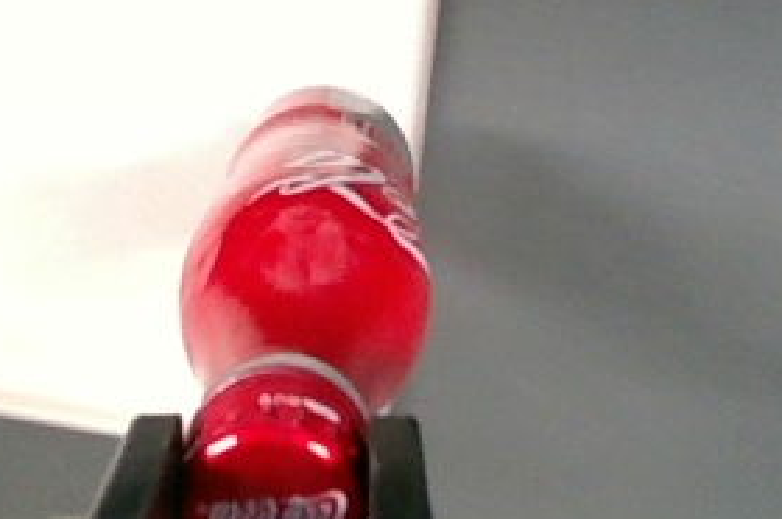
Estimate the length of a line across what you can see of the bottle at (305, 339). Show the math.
Physical span ≈ 4.5 cm
Endpoints: (185, 339), (423, 339)
Span in the image = 423 − 185 = 238 px
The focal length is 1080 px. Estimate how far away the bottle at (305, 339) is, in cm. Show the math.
Distance from the camera = focal length × physical span ÷ span in the image = 1080 × 4.5 ÷ 238 = 20.4 cm
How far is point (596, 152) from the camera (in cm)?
40.0
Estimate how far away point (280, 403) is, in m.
0.15
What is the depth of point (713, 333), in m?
0.40
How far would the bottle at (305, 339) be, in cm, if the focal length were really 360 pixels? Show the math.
Distance from the camera = focal length × physical span ÷ span in the image = 360 × 4.5 ÷ 238 = 6.8 cm
